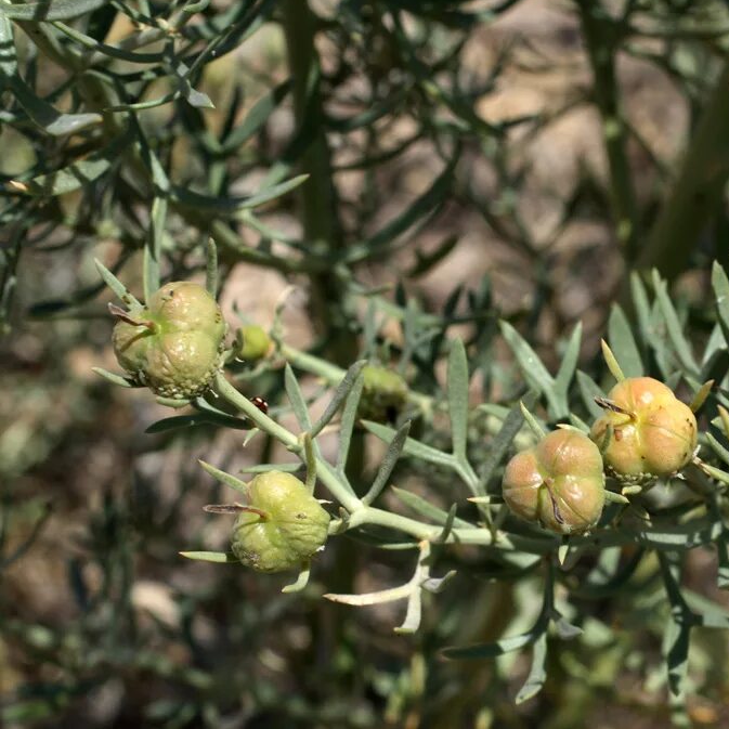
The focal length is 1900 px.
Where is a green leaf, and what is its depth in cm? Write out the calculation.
Position in the image: (457, 398)
Edges: (455, 338), (461, 463)
Size in pixels = sqrt((461 - 455)^2 + (463 - 338)^2) = 125 px
True size ≈ 1.2 cm
Distance from the camera = focal length * true size / size in pixels = 1900 * 1.2 / 125 = 18.2 cm
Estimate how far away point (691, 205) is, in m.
0.23
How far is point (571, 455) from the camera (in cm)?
15.4
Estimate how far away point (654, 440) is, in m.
0.16
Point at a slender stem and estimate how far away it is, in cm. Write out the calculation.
Position in the image: (289, 443)
Edges: (216, 377), (362, 506)
Size in pixels = sqrt((362 - 216)^2 + (506 - 377)^2) = 195 px
True size ≈ 1.7 cm
Distance from the camera = focal length * true size / size in pixels = 1900 * 1.7 / 195 = 16.6 cm
